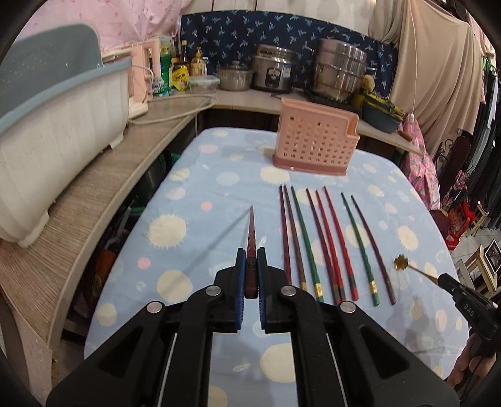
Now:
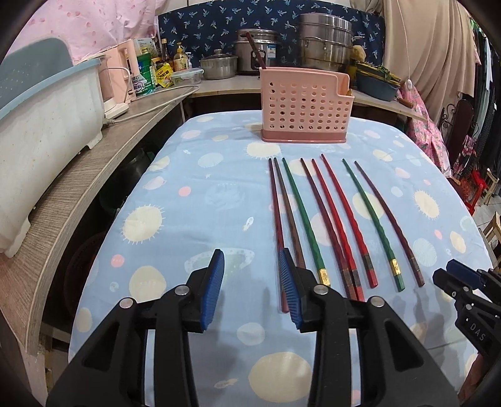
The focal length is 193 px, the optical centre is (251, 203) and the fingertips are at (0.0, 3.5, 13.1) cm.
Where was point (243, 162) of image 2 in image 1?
[257, 185]
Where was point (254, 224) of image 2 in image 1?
[267, 243]
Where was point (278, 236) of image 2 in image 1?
[285, 255]
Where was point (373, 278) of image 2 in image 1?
[355, 293]
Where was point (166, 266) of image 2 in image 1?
[192, 271]
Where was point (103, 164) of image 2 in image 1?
[130, 170]
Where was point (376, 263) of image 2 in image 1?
[359, 283]
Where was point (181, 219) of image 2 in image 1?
[203, 231]
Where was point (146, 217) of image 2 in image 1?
[171, 225]
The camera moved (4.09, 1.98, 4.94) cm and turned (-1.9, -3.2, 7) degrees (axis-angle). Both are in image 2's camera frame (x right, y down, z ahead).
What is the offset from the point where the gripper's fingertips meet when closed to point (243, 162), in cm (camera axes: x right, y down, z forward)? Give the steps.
In image 1: (257, 185)
Lens distortion: small
With the camera's turn undone = (257, 185) rotated by (1.9, 3.2, -7) degrees = (265, 177)
Disparity in x = 265 − 243 = 22 px
Pixels from centre = 265 − 251 = 14 px
Depth = (focal length × move right − pixels from centre × move ahead) / disparity = (193 × 4.09 − 14 × 4.94) / 22 = (789.37 − 69.16) / 22 = 720.21 / 22 = 32.7 cm
Right of the camera = (x − centre x) × depth / focal length = (243 − 251) × 32.7 / 193 = -1.4 cm
Down from the camera = (y − centre y) × depth / focal length = (162 − 203) × 32.7 / 193 = -6.9 cm
From the fingertips = (right, down, depth) − fingertips = (-1.4, -6.9, 32.7) − (0.0, 3.5, 13.1) = (-1.4, -10.4, 19.6) cm
Is that point where the fingertips would close? no
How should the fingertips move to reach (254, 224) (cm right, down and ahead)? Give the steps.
In image 1: (267, 243)
Lens distortion: small
With the camera's turn undone = (267, 243) rotated by (1.9, 3.2, -7) degrees = (282, 234)
Disparity in x = 282 − 254 = 28 px
Pixels from centre = 282 − 251 = 31 px
Depth = (focal length × move right − pixels from centre × move ahead) / disparity = (193 × 4.09 − 31 × 4.94) / 28 = (789.37 − 153.14) / 28 = 636.23 / 28 = 22.7 cm
Right of the camera = (x − centre x) × depth / focal length = (254 − 251) × 22.7 / 193 = 0.4 cm
Down from the camera = (y − centre y) × depth / focal length = (224 − 203) × 22.7 / 193 = 2.5 cm
From the fingertips = (right, down, depth) − fingertips = (0.4, 2.5, 22.7) − (0.0, 3.5, 13.1) = (0.4, -1.0, 9.6) cm
Is that point where the fingertips would close? no
